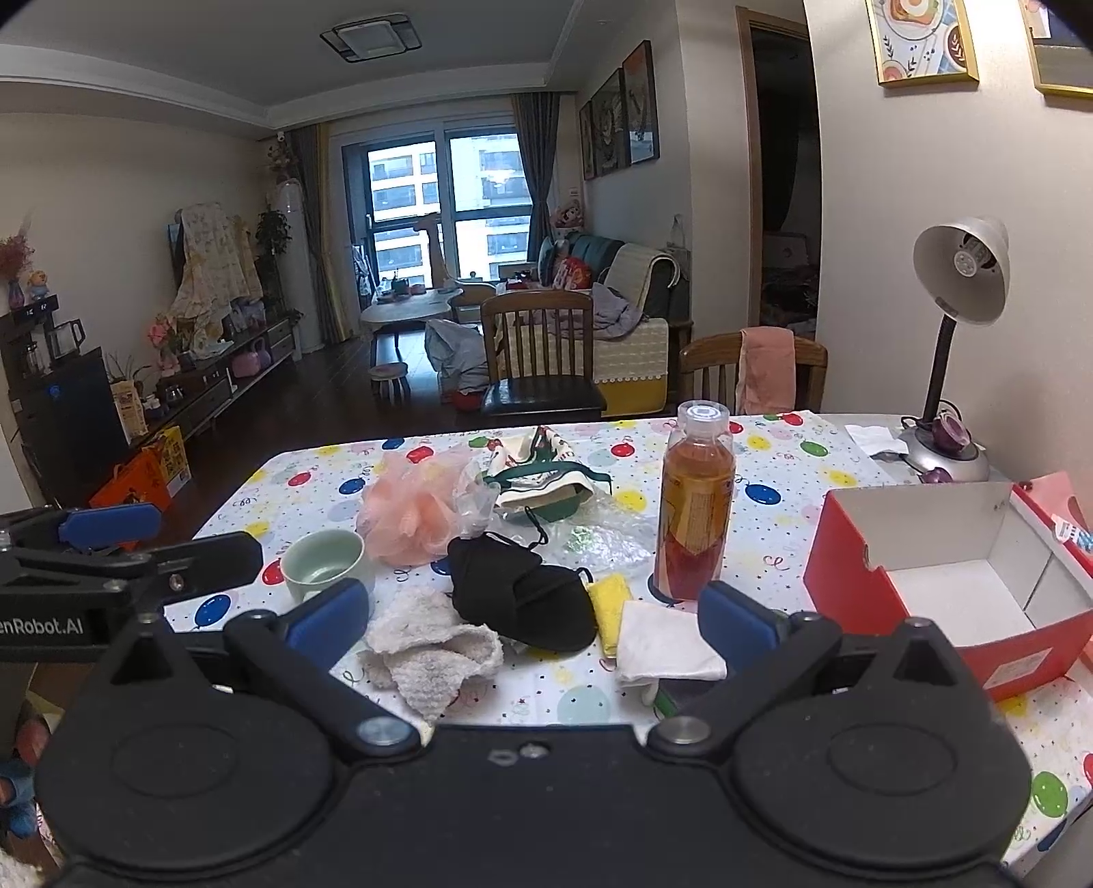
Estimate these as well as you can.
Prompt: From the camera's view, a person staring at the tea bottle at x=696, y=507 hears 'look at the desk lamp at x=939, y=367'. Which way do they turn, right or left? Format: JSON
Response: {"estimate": "right"}

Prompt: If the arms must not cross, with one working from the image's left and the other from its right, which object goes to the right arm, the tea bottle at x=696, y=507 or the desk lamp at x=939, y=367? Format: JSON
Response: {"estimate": "the desk lamp"}

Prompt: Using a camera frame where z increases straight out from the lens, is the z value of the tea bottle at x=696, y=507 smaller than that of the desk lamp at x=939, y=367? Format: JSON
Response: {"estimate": "yes"}

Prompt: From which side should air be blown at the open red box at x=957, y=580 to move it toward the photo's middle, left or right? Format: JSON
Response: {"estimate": "right"}

